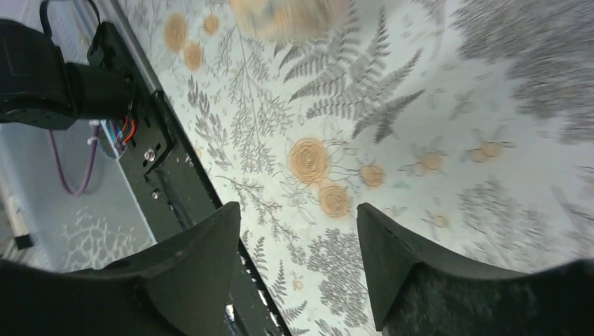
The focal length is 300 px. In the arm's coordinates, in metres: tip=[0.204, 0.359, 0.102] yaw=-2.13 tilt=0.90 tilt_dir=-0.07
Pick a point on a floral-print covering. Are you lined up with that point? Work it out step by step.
Floral-print covering: at (417, 115)
Spot straight below the gripper: (368, 180)
Error right in the picture ~ 0.034 m
Error up in the picture ~ 0.049 m
Picture right, in the arm's axes = (cos(yaw), sin(yaw)) = (cos(-2.13), sin(-2.13)) = (-0.531, -0.848)
Picture up, in the arm's axes = (-sin(yaw), cos(yaw)) = (0.848, -0.531)
Move = error right * picture right + error up * picture up = 0.034 * (-0.531, -0.848) + 0.049 * (0.848, -0.531) = (0.023, -0.055) m
New position = tip + move = (0.204, 0.359) + (0.023, -0.055) = (0.227, 0.304) m
Distance to move = sqrt(0.023**2 + (-0.055)**2) = 0.060 m
Lined up (within 0.02 m)? 0.060 >= 0.02, so no
